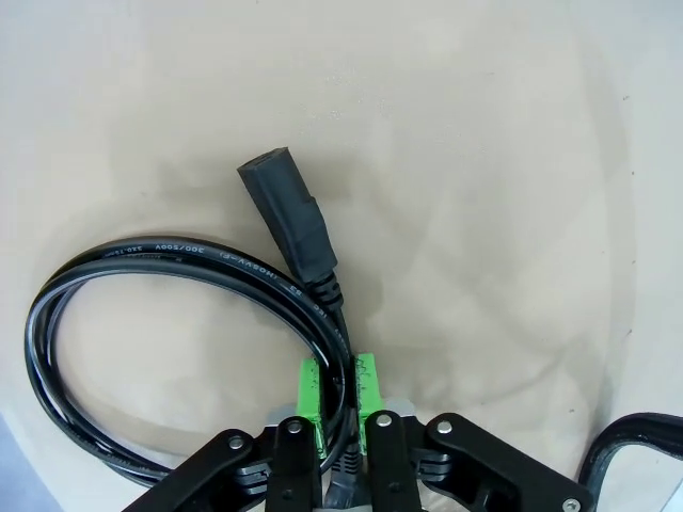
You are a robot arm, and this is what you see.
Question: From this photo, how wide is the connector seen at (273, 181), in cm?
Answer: 1.8 centimetres

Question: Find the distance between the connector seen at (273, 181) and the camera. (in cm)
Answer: 11.4 centimetres

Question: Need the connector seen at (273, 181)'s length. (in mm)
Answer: 48 millimetres

